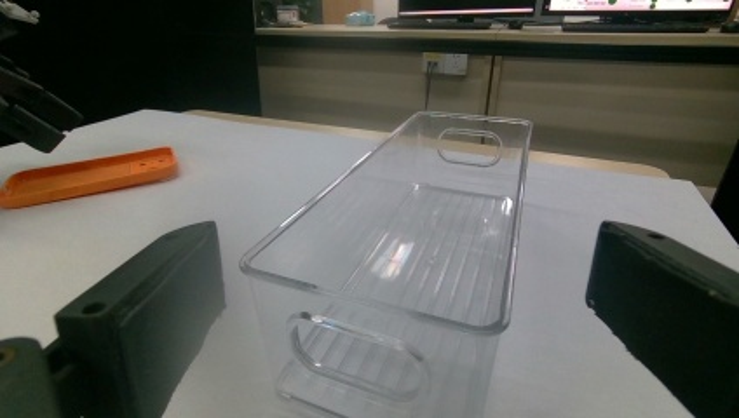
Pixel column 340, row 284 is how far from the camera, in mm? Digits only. 238
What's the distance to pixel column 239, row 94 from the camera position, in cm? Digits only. 141.2
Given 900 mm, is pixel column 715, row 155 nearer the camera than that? nope
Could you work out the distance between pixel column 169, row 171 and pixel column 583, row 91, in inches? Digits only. 55.0
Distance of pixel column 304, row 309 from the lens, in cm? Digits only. 14.1
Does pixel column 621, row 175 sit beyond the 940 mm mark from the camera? nope
